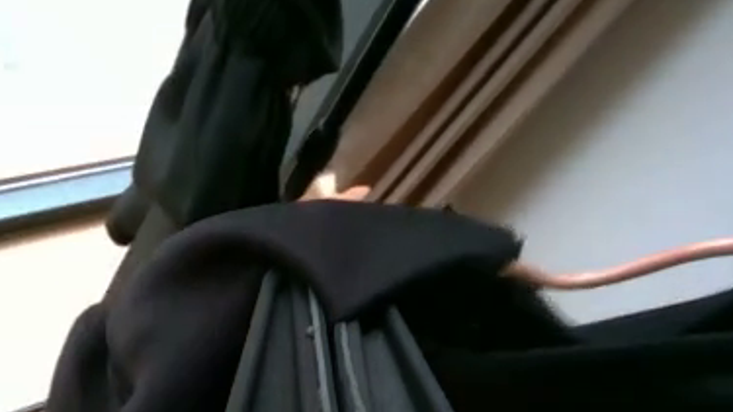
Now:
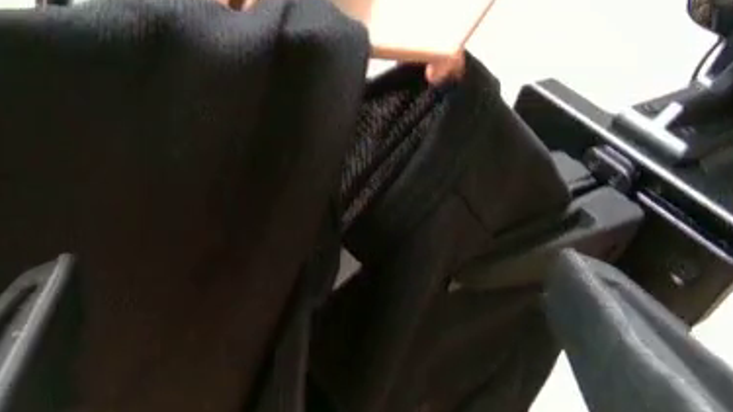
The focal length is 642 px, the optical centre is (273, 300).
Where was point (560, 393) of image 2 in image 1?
out of view
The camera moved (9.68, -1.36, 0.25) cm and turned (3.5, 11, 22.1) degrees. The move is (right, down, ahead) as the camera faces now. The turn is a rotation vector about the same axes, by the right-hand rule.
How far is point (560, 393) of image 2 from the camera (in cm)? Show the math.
In image 1: out of view, so can't triangulate
Depth ≈ 150.6 cm
